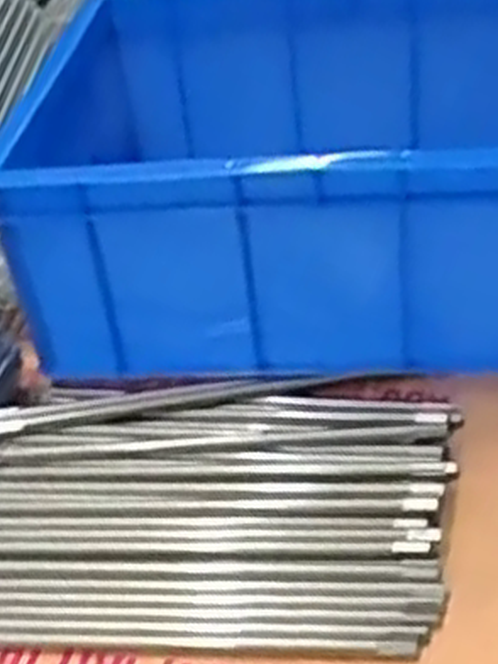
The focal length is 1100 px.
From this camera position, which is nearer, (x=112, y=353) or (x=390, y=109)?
(x=112, y=353)

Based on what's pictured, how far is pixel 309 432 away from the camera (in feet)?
1.85

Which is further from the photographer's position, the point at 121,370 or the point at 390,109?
the point at 390,109

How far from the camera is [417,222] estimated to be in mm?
536

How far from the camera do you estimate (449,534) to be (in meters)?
0.50

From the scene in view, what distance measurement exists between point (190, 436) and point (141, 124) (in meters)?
0.29

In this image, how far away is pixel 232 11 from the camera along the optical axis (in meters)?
0.75

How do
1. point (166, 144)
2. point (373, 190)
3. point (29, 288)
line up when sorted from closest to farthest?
point (373, 190)
point (29, 288)
point (166, 144)

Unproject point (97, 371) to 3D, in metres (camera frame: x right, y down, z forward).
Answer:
(-0.083, 0.022, 0.606)

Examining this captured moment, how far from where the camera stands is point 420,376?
58.5 cm

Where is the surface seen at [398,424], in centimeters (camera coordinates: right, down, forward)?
(7.6, 4.7, 56.0)

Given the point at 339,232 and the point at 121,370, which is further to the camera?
the point at 121,370

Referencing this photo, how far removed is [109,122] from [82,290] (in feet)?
0.69

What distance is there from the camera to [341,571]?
1.607ft

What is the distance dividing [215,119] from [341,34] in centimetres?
10.2

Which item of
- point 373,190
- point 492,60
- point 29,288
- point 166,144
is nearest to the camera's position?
point 373,190

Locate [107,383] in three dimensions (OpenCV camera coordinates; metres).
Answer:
(-0.077, 0.029, 0.604)

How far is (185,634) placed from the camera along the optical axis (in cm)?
47.3

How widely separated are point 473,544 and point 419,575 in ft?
0.10

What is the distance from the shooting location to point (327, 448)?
548mm

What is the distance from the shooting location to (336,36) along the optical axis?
74.0 cm

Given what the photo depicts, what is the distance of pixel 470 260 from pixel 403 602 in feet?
0.57

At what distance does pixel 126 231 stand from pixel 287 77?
0.845 ft
